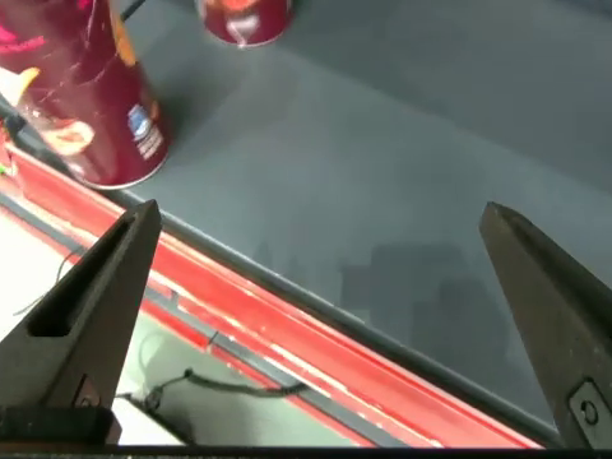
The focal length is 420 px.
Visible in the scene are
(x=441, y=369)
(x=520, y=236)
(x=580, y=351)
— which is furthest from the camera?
(x=441, y=369)

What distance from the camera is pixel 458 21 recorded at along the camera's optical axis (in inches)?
12.43

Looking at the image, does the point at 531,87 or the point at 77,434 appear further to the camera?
the point at 531,87

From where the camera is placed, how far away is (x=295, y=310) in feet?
0.745

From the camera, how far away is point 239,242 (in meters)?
0.240

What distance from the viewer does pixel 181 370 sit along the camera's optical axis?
102.7 centimetres

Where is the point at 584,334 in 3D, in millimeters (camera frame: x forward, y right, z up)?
(85, 53, -20)

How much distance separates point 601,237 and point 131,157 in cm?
26.6

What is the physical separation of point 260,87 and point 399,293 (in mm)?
162

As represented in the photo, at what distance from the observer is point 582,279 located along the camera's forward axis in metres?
0.097

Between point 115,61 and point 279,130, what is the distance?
0.356 feet

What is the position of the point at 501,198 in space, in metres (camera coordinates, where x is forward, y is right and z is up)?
(0.257, 0.114, 0.019)

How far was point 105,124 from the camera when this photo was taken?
204 millimetres

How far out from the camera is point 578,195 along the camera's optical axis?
25.9cm

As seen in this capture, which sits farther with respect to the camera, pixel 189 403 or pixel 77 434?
pixel 189 403

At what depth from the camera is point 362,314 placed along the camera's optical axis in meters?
0.226

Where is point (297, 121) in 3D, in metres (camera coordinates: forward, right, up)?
(0.275, -0.006, 0.070)

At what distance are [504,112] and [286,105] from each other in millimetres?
141

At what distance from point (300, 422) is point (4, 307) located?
81.5 cm

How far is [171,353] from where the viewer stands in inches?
40.86

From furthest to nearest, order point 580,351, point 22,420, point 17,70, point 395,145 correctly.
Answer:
point 395,145 → point 17,70 → point 580,351 → point 22,420

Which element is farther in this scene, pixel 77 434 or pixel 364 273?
pixel 364 273

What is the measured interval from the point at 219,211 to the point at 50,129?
3.70 inches
